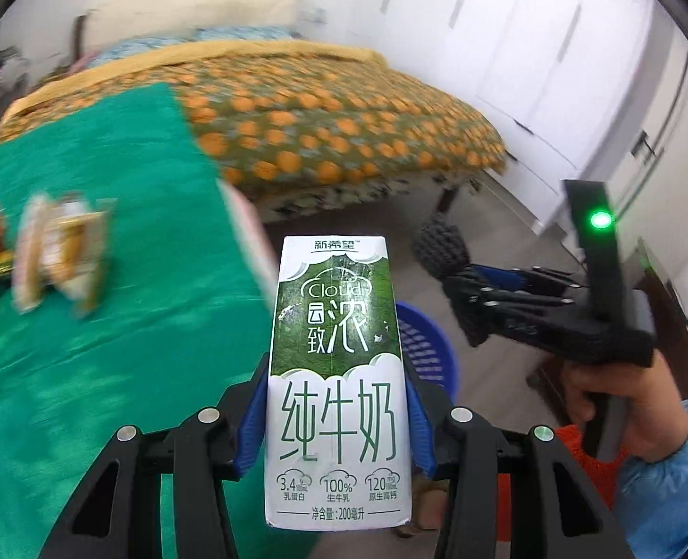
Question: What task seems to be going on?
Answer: Picking up a milk carton with a gripper.

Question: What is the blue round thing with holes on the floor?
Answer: It looks like a blue plastic basket.

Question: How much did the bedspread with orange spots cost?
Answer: The photo can't tell us what the bedspread cost.

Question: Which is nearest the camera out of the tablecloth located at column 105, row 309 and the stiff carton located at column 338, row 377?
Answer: Between the tablecloth located at column 105, row 309 and the stiff carton located at column 338, row 377, the one more in the foreground is the stiff carton.

